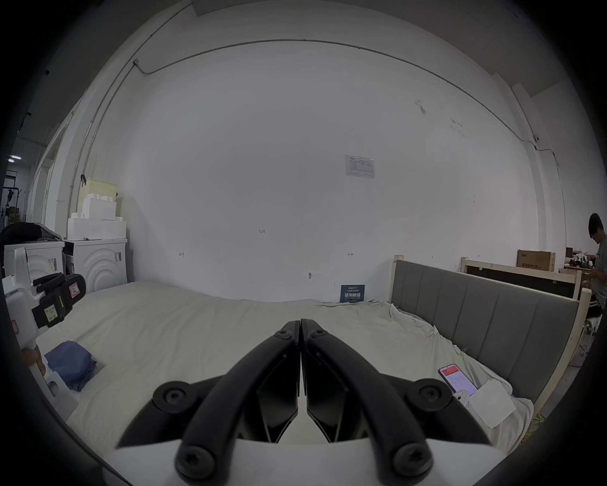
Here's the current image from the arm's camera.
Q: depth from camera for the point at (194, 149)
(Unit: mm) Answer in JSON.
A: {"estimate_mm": 1141}
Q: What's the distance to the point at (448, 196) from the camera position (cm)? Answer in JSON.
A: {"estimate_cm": 121}
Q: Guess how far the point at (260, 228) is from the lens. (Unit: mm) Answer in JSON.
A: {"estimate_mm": 1177}
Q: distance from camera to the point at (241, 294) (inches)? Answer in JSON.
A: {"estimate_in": 46}
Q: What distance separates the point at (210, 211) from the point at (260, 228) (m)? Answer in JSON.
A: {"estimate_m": 0.40}
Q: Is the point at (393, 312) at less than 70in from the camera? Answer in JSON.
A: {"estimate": true}
